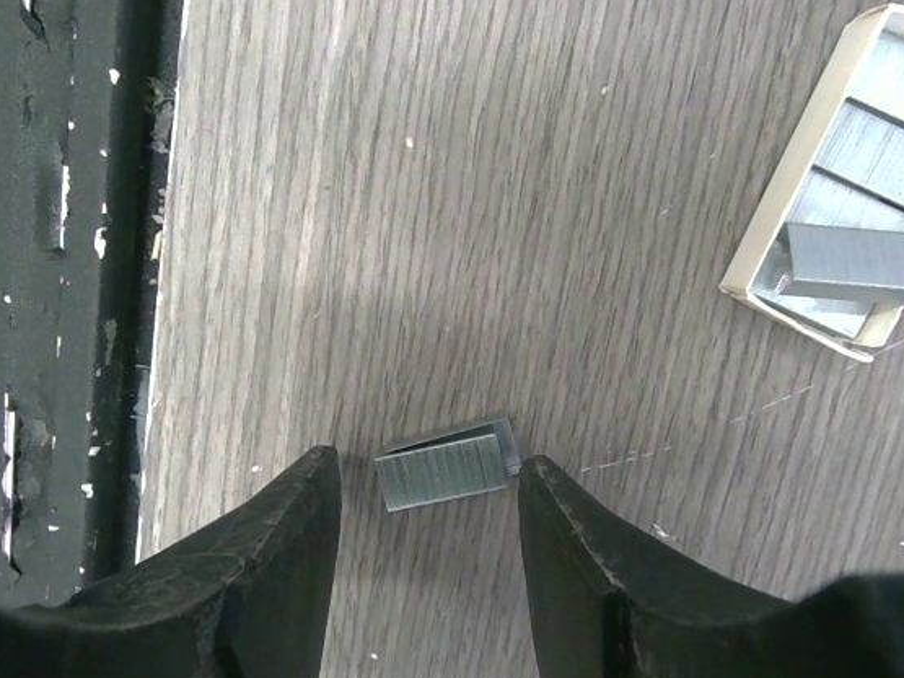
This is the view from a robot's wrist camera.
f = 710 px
Judging from the image, the grey square staple block at (456, 463) is about 3.0 cm long.
The width across the grey square staple block at (456, 463) works out to 1.5 cm.
